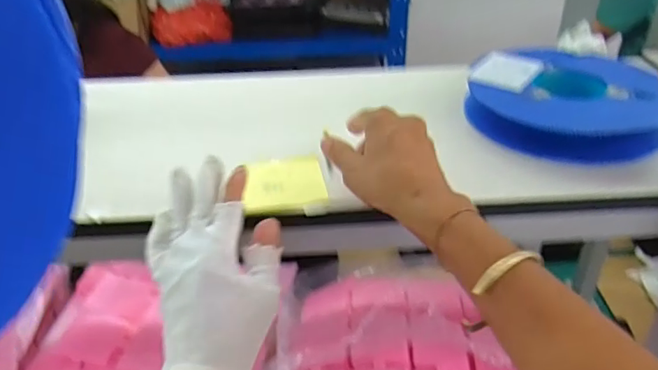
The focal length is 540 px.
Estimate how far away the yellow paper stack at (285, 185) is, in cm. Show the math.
Edge pixels: (243, 194), (325, 184)
True size ≈ 7.7 cm
Size in pixels = sqrt((325 - 243)^2 + (194 - 184)^2) = 83 px
Depth = focal length * true size / size in pixels = 540 * 7.7 / 83 = 50.1 cm
